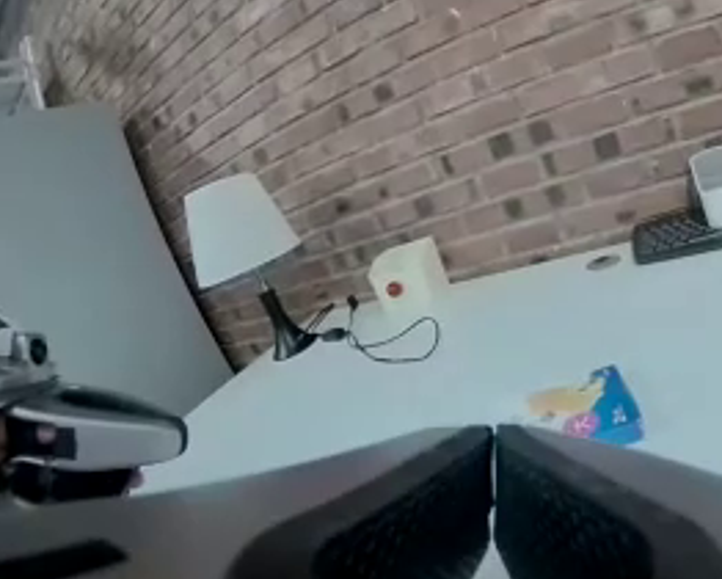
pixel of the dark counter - no dark counter in this image
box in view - yes
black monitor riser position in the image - not in frame
